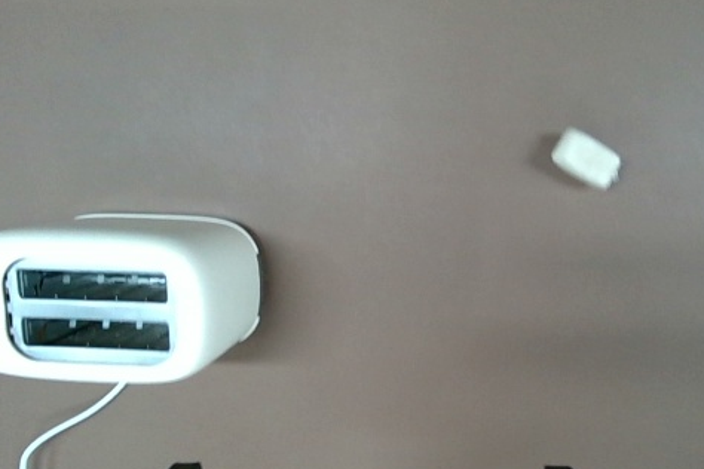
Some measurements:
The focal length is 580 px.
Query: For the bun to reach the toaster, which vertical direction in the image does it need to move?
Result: Down.
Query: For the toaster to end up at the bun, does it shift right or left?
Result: Right.
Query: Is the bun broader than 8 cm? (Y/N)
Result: N.
